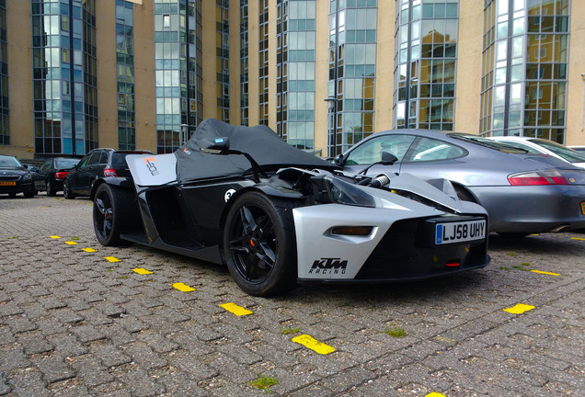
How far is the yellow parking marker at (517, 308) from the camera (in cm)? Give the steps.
Edges: (504, 311), (534, 306)
True span across the view ≈ 20.2 cm
Apparent span = sqrt((534 - 504)^2 + (311 - 306)^2) = 30 px
Focal length ≈ 440 px
Distance = focal length * true span / apparent span = 440 * 20.2 / 30 = 296.3 cm
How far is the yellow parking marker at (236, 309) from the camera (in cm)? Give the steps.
Edges: (222, 303), (248, 315)
True span across the view ≈ 18.2 cm
Apparent span = sqrt((248 - 222)^2 + (315 - 303)^2) = 29 px
Distance = focal length * true span / apparent span = 440 * 18.2 / 29 = 276.1 cm
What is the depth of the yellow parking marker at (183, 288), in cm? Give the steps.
Edges: (173, 283), (192, 291)
True span across the view ≈ 15.4 cm
Apparent span = sqrt((192 - 173)^2 + (291 - 283)^2) = 21 px
Distance = focal length * true span / apparent span = 440 * 15.4 / 21 = 322.7 cm
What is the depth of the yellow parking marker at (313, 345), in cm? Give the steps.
Edges: (296, 336), (332, 352)
True span across the view ≈ 20.5 cm
Apparent span = sqrt((332 - 296)^2 + (352 - 336)^2) = 39 px
Distance = focal length * true span / apparent span = 440 * 20.5 / 39 = 231.3 cm
